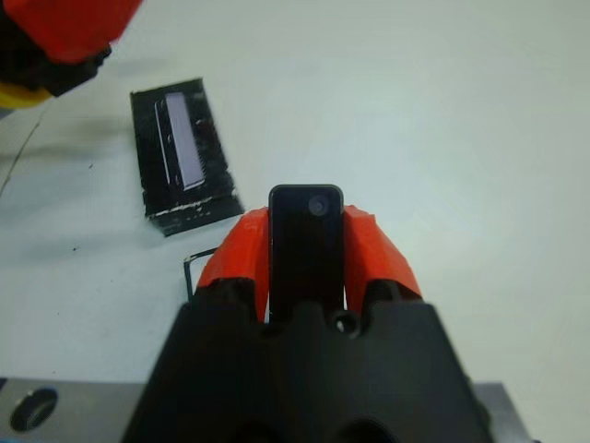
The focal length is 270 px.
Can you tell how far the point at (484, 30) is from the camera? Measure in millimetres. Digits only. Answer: 294
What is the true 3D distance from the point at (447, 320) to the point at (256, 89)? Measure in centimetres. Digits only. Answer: 24.0
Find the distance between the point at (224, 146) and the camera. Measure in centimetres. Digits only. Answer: 21.9
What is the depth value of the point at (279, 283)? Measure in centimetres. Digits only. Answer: 10.9
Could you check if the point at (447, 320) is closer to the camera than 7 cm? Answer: No.
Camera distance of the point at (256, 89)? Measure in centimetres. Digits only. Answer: 24.8
